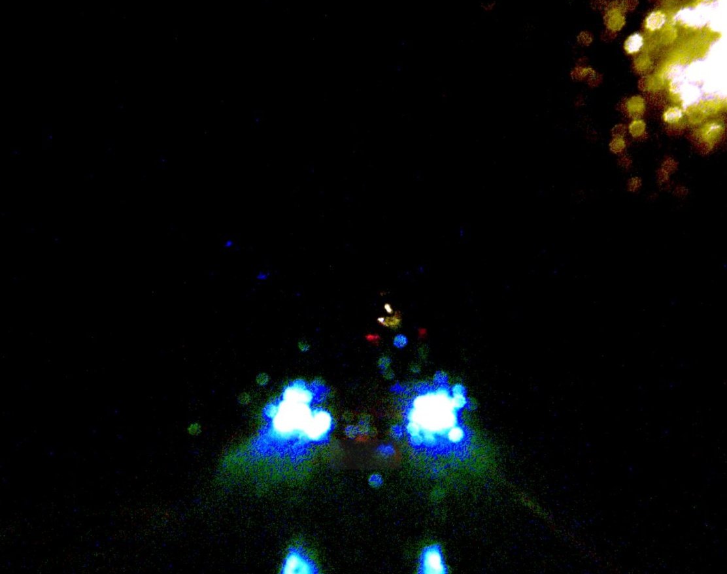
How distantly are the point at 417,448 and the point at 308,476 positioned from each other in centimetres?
113

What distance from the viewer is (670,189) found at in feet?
45.3

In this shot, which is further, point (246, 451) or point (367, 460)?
point (246, 451)

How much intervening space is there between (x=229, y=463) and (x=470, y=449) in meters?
3.77

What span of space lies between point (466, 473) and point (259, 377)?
871 inches

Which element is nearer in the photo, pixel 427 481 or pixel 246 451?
pixel 427 481

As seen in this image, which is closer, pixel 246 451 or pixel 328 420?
pixel 328 420

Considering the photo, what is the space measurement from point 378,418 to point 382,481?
63cm

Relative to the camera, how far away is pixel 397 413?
6097 millimetres

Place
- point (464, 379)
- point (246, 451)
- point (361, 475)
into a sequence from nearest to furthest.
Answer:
point (361, 475) → point (246, 451) → point (464, 379)

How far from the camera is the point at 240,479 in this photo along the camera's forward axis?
739 centimetres

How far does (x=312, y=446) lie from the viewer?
5806 mm

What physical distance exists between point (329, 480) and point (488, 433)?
5.84 metres

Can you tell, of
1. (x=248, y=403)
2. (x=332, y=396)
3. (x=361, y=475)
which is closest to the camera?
(x=361, y=475)

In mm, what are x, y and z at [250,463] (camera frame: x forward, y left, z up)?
(8622, 1683, -2632)

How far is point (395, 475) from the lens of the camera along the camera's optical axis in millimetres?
5732

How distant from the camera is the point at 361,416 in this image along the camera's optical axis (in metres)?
5.90

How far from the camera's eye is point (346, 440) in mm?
5799

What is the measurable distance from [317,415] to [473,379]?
890 inches

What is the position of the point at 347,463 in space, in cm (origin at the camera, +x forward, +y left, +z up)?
(564, 15, -172)

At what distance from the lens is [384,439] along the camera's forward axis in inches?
230

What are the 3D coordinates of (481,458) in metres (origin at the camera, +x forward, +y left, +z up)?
(8.47, -1.73, -2.50)

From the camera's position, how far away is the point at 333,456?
5721mm
